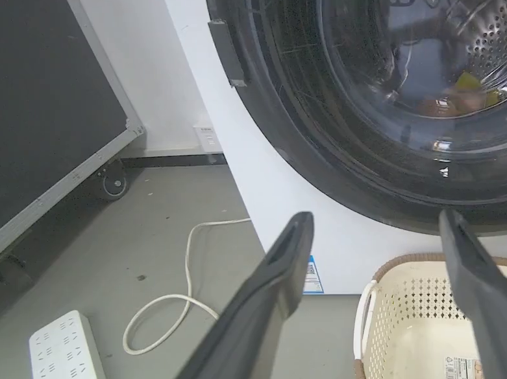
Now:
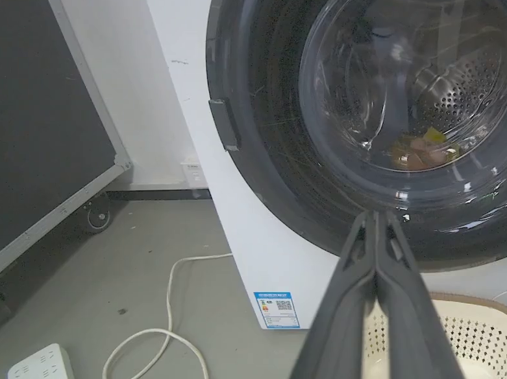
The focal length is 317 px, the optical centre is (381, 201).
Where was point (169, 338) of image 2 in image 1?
[189, 304]
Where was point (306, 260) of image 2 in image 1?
[332, 221]
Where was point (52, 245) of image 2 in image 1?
[71, 213]
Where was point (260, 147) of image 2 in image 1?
[272, 81]
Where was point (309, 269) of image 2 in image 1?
[336, 231]
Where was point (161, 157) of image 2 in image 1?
[173, 120]
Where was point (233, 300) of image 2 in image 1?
[253, 266]
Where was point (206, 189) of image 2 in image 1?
[220, 153]
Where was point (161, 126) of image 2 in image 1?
[171, 86]
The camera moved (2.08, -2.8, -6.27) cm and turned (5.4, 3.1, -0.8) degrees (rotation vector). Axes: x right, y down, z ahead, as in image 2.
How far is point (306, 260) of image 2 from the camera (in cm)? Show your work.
In image 1: (332, 221)
Lens distortion: small
Corrected for the turn = (332, 221) rotated by (-5.4, -3.1, 0.8) degrees = (313, 251)
Shift in y = 251 - 260 = -9 px, too small to triangulate
Depth ≈ 53.0 cm
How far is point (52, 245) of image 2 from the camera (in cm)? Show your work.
In image 1: (71, 213)
Lens distortion: too large to triangulate
Depth ≈ 95.4 cm
